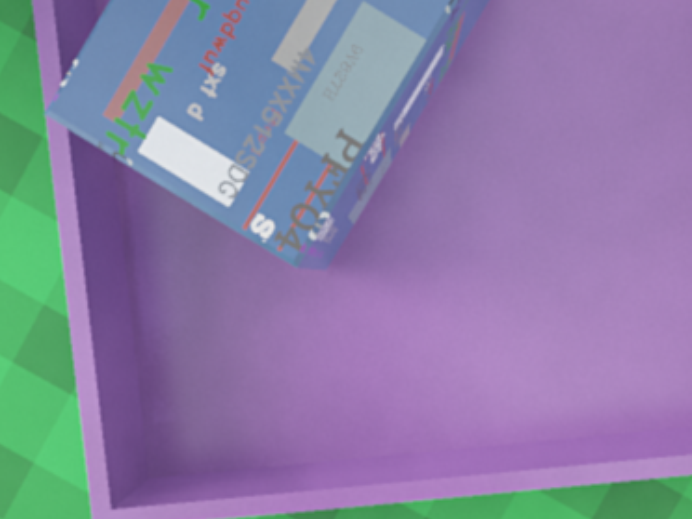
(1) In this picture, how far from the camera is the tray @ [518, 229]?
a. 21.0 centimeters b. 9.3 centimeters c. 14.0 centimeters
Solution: c
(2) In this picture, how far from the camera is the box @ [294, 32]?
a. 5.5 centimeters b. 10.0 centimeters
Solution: b
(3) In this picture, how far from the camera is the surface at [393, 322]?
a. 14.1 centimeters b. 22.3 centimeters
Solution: a
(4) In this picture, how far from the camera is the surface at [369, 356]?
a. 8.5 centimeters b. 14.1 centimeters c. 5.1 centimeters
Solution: b
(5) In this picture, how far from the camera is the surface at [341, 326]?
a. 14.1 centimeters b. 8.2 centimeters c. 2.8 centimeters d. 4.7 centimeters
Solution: a
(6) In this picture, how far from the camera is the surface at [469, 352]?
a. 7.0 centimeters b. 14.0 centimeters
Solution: b
